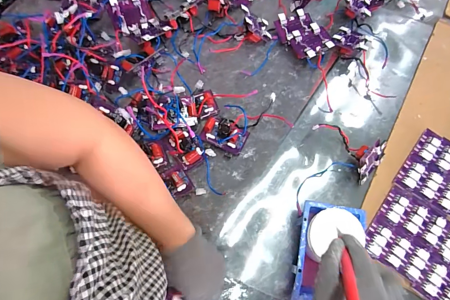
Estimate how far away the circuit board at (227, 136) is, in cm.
62.1
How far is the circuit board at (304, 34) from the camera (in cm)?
69.6
